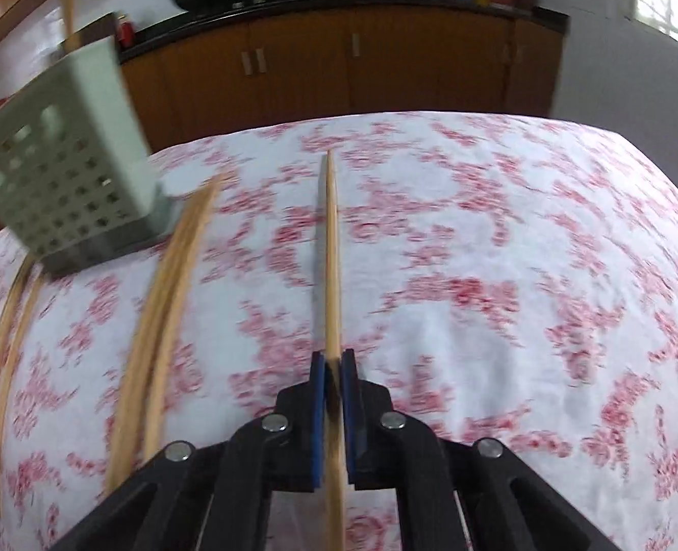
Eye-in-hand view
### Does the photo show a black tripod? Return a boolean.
false

### Give a pixel on a single chopstick, and its distance along the optical axis in mm.
x=332, y=258, 165 mm

### Camera distance of the flowered tablecloth @ x=513, y=269 (mm)?
156 mm

